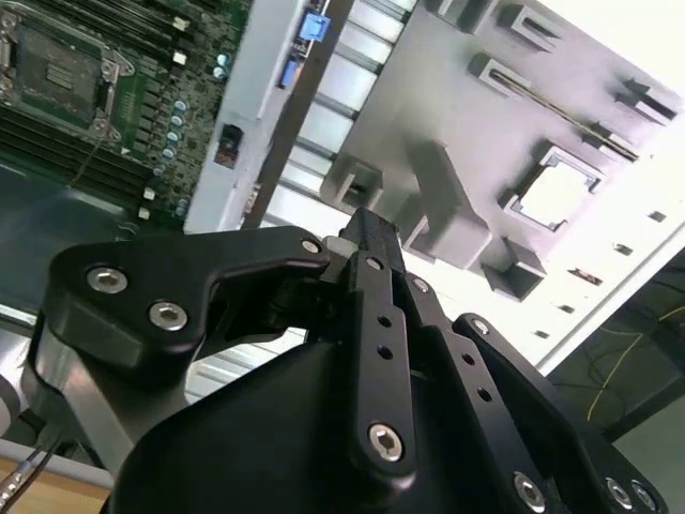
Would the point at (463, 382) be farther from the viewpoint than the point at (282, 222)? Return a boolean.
False
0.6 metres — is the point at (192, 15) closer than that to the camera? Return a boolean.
True
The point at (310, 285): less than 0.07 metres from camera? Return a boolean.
False
